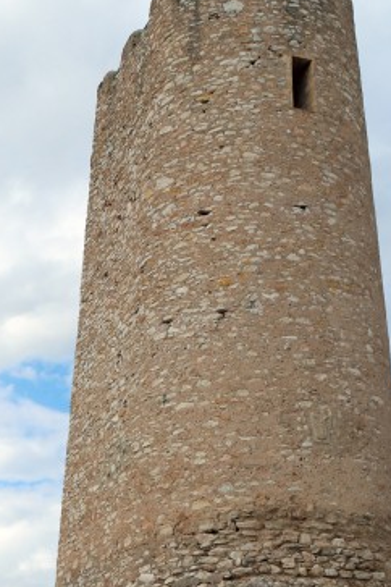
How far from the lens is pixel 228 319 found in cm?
1313

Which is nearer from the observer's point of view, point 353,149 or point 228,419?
point 228,419

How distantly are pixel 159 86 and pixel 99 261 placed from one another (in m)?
2.79

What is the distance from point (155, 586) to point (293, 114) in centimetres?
658

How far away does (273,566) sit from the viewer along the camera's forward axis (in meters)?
11.5

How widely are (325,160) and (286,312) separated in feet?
8.02

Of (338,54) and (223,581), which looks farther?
(338,54)

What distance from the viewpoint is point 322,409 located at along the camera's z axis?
12.7 meters

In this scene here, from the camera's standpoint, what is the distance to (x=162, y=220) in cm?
1441

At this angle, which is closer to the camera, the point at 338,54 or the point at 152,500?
the point at 152,500

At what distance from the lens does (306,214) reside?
13.8 meters

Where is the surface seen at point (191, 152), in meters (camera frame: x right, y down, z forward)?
(-0.05, -1.91, 14.47)

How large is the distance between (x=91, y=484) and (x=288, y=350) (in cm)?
356

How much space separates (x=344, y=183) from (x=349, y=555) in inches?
205

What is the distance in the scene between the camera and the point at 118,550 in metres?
13.0

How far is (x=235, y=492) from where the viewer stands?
12.1 m

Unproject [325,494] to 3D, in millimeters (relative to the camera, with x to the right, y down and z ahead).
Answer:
(1541, 2367, 12159)

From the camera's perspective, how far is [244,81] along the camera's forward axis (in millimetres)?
14606

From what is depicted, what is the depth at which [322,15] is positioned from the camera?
50.4 feet

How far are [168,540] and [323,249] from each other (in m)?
4.30

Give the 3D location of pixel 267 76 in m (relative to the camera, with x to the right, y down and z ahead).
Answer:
(0.99, -2.95, 14.61)
